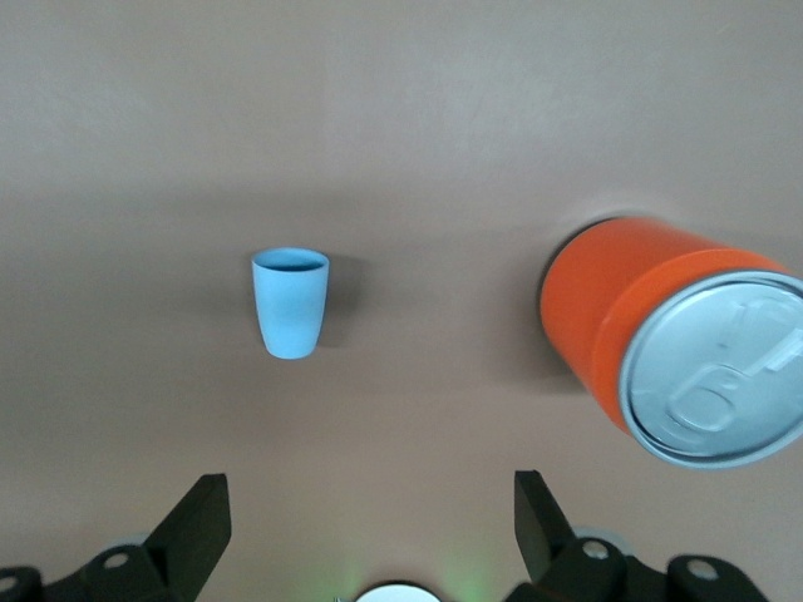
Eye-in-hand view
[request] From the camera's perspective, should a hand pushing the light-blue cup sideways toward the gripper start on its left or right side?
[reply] left
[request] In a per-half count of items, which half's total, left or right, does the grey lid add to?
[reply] right
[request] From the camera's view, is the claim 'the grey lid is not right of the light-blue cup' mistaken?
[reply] yes
